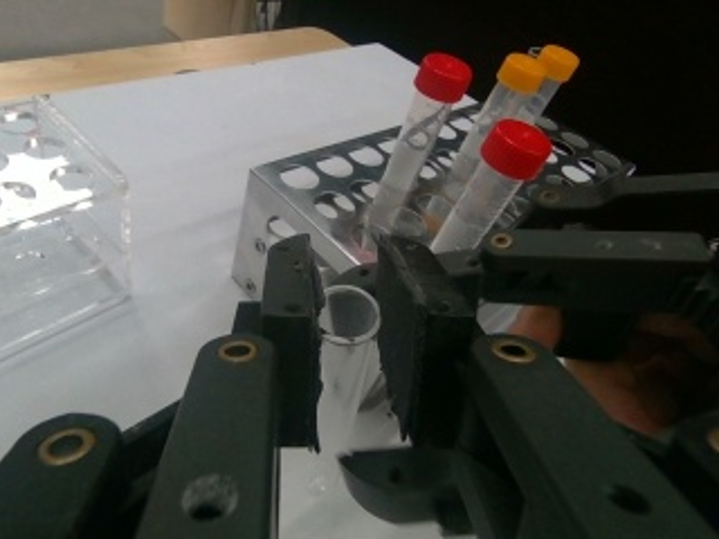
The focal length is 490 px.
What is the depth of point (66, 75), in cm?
43.1
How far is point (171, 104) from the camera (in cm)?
39.3
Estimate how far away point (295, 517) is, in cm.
19.3
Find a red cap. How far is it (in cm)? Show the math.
Location: (443, 75)
Endpoints: (420, 66), (466, 89)
Apparent size = sqrt((466 - 420)^2 + (89 - 66)^2) = 51 px
Real size ≈ 2.1 cm
Depth = focal length * real size / apparent size = 490 * 2.1 / 51 = 20.2 cm
